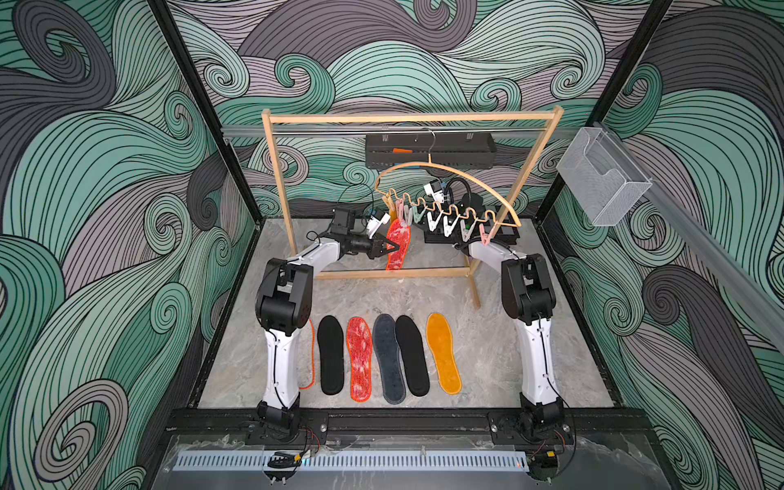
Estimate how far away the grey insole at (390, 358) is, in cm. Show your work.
Opposite edges: (382, 313), (397, 404)
Real span ≈ 25.8 cm
Apparent span = √((397 - 382)² + (404 - 313)²) = 92 px
Focal length ≈ 300 px
Depth = focal length · real span / apparent span = 300 · 25.8 / 92 = 84.1 cm
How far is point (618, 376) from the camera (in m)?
0.865
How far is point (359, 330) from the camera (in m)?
0.916
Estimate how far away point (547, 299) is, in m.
0.627
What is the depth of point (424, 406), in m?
0.791
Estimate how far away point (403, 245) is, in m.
0.940
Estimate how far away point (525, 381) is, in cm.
66.7
